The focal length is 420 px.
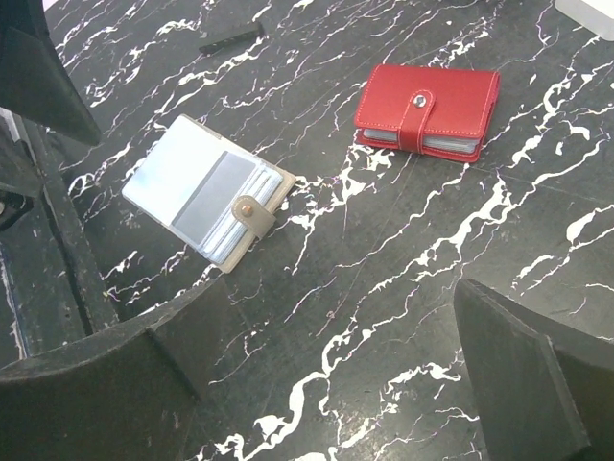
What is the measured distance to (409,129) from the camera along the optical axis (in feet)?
1.048

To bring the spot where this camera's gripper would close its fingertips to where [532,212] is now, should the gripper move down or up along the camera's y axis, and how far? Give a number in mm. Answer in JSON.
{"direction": "up", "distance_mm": 32}

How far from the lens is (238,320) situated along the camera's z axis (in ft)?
1.139

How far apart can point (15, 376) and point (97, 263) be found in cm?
40.1

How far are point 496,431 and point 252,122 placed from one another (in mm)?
373

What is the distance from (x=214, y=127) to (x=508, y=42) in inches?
11.56

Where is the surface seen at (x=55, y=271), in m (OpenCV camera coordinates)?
(-0.261, 0.043, 0.456)

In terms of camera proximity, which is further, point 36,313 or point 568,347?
point 36,313

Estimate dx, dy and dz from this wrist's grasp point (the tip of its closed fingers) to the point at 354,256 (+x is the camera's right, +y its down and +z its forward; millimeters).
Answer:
(32, 2, 179)

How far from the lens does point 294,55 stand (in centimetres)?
44.0

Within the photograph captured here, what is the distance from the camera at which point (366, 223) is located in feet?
1.100

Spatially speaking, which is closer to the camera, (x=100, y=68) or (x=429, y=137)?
(x=429, y=137)

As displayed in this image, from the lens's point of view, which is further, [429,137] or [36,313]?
[36,313]

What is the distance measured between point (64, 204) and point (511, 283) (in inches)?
18.43

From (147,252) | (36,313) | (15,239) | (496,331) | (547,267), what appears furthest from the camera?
(15,239)

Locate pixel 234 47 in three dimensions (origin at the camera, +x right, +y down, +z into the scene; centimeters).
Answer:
(-8.1, -20.7, 48.0)

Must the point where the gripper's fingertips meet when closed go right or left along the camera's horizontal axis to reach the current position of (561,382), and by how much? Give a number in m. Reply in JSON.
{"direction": "right", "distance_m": 0.041}

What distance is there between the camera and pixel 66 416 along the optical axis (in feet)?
0.220

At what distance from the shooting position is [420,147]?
32.6 cm

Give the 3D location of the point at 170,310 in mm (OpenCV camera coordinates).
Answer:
(-36, 21, 114)

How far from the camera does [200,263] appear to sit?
38.4 cm

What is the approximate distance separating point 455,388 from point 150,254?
0.977 feet

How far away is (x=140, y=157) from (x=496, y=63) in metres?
0.371

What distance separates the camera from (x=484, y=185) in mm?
308

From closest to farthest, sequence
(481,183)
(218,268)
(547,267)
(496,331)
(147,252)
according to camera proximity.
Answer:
(496,331) → (547,267) → (481,183) → (218,268) → (147,252)

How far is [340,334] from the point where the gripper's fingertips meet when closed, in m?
0.172

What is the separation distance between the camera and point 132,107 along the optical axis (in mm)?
509
